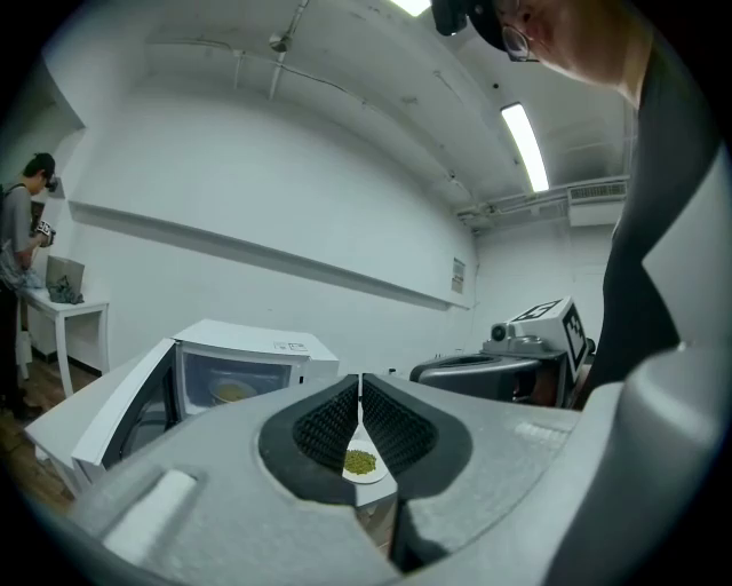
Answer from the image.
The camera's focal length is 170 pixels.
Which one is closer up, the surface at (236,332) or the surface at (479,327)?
surface at (236,332)
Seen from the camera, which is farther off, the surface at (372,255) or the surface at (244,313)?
surface at (372,255)
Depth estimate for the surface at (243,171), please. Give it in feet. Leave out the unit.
3.5
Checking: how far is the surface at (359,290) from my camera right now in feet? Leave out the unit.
6.0
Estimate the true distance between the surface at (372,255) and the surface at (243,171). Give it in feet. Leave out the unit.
4.7
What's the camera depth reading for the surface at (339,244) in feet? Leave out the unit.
5.2
